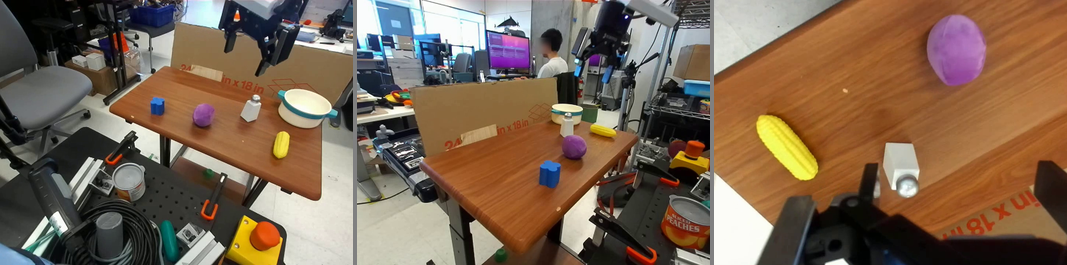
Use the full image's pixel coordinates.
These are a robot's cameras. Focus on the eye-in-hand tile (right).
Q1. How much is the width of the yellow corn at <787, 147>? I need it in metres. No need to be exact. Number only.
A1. 0.03

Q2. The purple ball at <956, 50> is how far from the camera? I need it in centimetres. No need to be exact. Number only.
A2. 27

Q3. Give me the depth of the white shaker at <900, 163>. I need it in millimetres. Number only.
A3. 326

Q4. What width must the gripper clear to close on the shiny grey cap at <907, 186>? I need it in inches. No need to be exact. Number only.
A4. 1

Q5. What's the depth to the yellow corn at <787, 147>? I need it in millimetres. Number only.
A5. 313

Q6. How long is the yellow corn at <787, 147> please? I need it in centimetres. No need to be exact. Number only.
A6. 9

